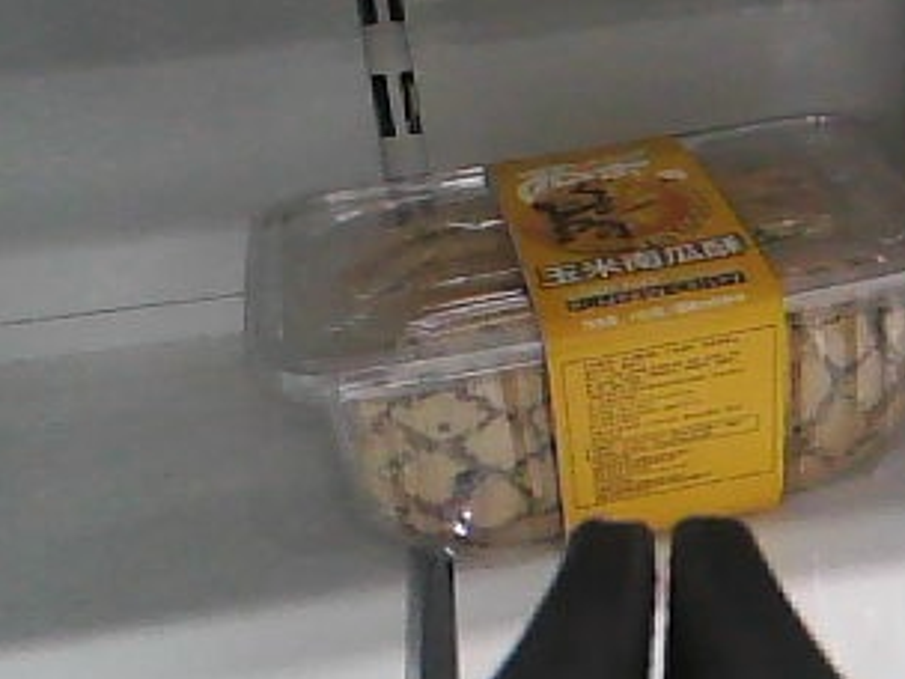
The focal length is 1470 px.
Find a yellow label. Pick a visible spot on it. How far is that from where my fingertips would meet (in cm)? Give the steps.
Where the fingertips would meet: at (671, 623), depth ≈ 12.0 cm
Yellow label: at (647, 275), depth ≈ 45.9 cm
Ahead = object depth - fingertip depth = 45.9 - 12.0 = 33.9 cm
Right of the fingertips ≈ -0.7 cm
Down from the fingertips ≈ -2.4 cm
Distance = √(ahead² + right² + down²) = √(33.9² + (-0.7)² + (-2.4)²) = 34.0 cm
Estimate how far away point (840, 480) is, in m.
0.51
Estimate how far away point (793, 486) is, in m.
0.50
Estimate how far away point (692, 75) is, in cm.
63.2
